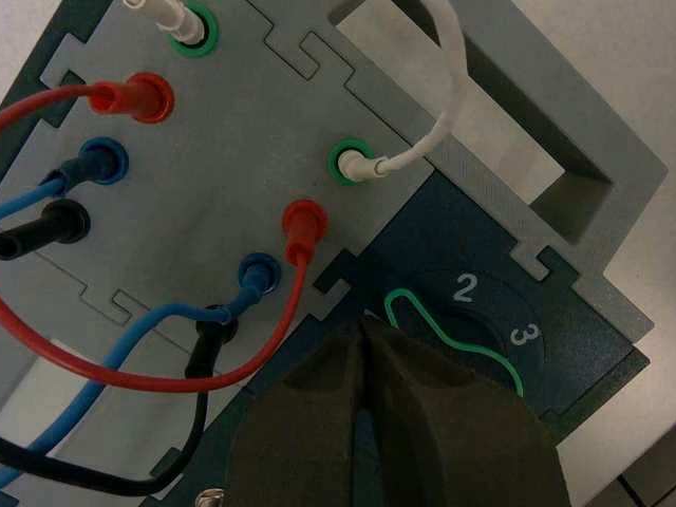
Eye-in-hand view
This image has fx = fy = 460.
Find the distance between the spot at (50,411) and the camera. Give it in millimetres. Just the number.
161
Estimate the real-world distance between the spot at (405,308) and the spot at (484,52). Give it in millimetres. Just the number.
82
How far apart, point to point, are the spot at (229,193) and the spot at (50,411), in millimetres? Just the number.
105
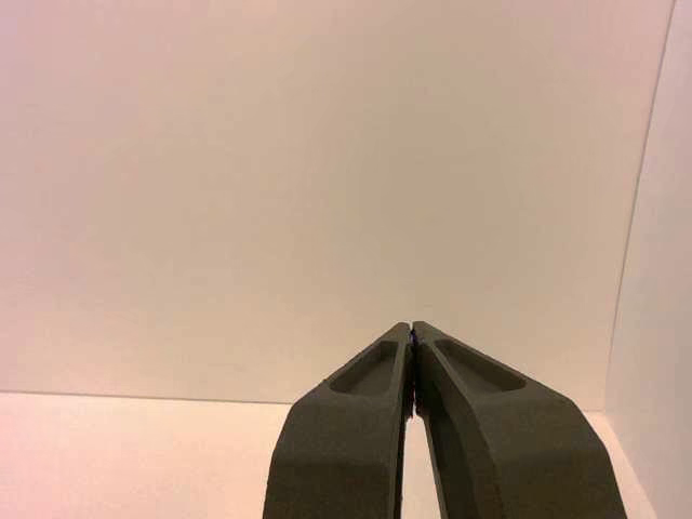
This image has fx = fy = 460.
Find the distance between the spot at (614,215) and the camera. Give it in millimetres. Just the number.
557
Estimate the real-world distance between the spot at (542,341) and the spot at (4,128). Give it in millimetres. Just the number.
763
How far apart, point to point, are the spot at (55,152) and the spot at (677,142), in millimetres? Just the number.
756
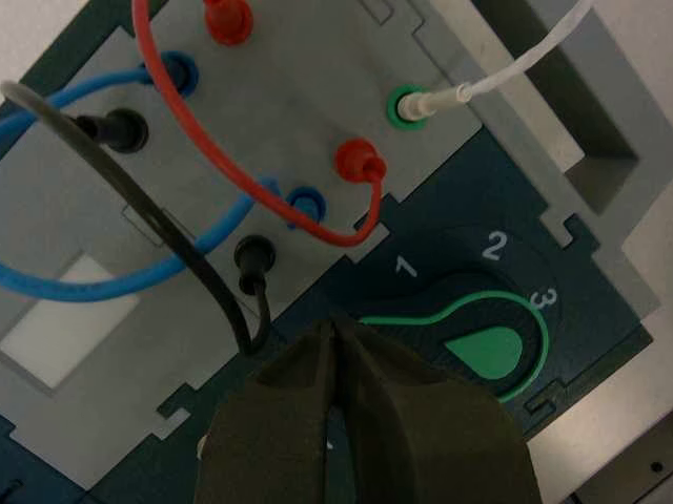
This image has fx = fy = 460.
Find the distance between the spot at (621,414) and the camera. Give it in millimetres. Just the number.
300
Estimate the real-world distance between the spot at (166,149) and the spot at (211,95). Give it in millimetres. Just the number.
22
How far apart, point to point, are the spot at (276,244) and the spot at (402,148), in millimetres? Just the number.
52
